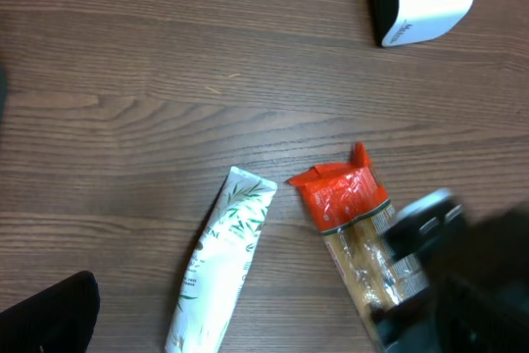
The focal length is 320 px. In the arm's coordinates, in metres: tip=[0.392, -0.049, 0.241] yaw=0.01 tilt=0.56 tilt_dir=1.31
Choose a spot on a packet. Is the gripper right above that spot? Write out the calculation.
Packet: at (219, 263)
Going straight down, the gripper lands at: (224, 231)
Gap right in the picture ~ -0.004 m
Gap up in the picture ~ -0.029 m
Picture right, in the arm's axes = (cos(yaw), sin(yaw)) = (cos(0.01), sin(0.01)) = (1.000, 0.010)
Picture up, in the arm's axes = (-sin(yaw), cos(yaw)) = (-0.010, 1.000)
Move = gap right * picture right + gap up * picture up = -0.004 * (1.000, 0.010) + (-0.029) * (-0.010, 1.000) = (-0.004, -0.029) m
Target = tip + move = (0.392, -0.049) + (-0.004, -0.029) = (0.388, -0.078) m
Length of the move = sqrt((-0.004)**2 + (-0.029)**2) = 0.029 m
Lined up (within 0.02 m)? 0.029 >= 0.02, so no
